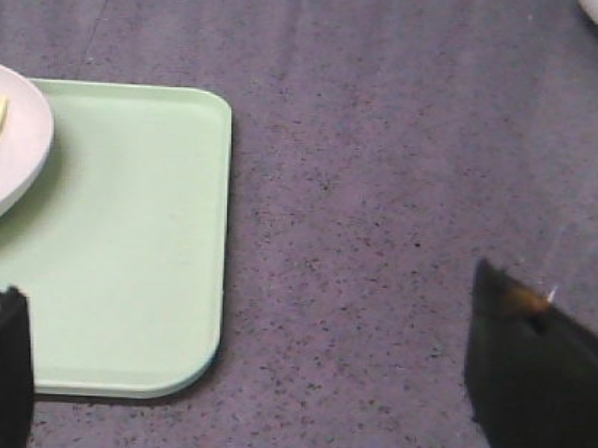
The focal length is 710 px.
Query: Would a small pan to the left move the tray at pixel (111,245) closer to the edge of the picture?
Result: no
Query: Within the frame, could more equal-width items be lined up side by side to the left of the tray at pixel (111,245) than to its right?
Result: no
